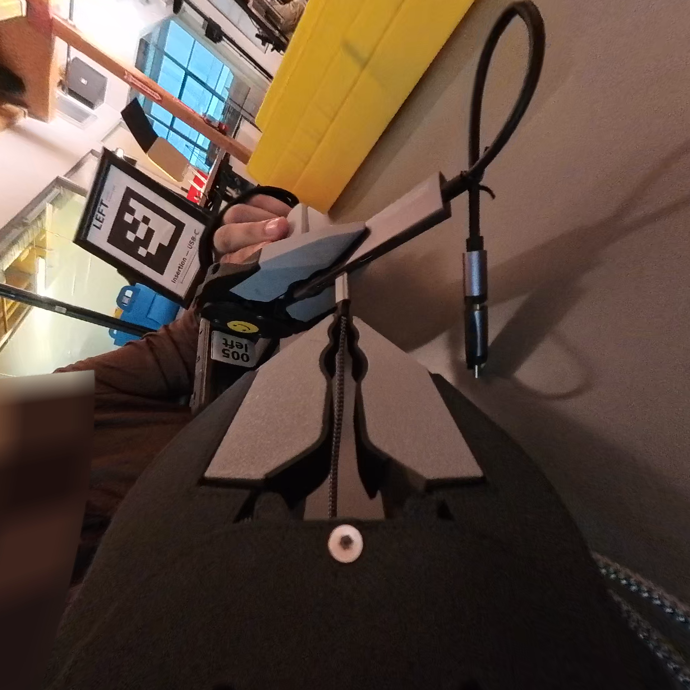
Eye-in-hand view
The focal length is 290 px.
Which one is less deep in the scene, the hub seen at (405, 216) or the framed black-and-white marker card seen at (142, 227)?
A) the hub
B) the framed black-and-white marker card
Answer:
A
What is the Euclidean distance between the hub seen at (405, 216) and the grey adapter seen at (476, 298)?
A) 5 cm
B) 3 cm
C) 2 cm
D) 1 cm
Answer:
A
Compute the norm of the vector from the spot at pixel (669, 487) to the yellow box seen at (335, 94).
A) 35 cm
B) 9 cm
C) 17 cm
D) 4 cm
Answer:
A
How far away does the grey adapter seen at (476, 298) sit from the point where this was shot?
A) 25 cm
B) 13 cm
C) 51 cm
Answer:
B
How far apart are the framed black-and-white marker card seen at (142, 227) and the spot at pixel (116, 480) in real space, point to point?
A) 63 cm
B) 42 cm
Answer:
A
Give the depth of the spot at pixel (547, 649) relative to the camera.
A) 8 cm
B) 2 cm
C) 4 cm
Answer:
C
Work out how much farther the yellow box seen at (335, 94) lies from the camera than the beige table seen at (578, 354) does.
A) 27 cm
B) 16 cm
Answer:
B
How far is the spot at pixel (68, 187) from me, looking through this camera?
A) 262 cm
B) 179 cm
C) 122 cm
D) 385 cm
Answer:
D
